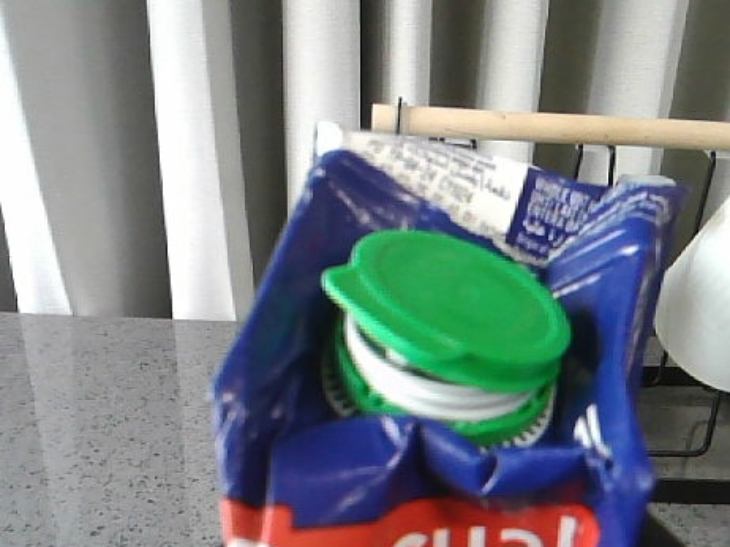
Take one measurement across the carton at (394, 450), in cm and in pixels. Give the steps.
Real size ≈ 4.2 cm
Opposite edges: (217, 434), (651, 474)
Apparent size = sqrt((651 - 217)^2 + (474 - 434)^2) = 436 px
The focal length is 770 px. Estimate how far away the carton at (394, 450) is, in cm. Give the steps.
Depth = focal length * real size / apparent size = 770 * 4.2 / 436 = 7.4 cm
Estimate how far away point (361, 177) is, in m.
0.102
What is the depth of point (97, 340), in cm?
51.3
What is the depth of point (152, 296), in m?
0.573
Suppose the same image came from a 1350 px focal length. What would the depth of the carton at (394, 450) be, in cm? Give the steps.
Depth = focal length * real size / apparent size = 1350 * 4.2 / 436 = 13.0 cm
